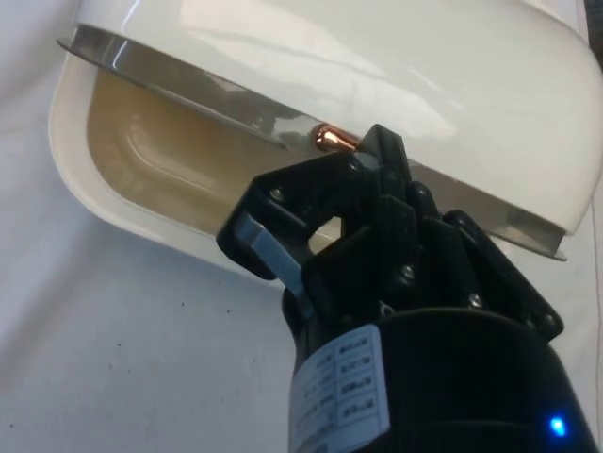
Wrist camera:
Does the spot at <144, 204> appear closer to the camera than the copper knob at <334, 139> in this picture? No.
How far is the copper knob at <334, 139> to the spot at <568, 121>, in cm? Roughly 12.7 cm in a straight line.
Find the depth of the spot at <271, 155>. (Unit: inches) Roughly 21.1 in.
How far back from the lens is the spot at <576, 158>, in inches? Around 12.0 in.
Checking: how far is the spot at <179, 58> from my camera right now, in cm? The camera is 26.5 cm from the spot at <179, 58>.
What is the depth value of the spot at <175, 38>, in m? Roughly 0.264 m.
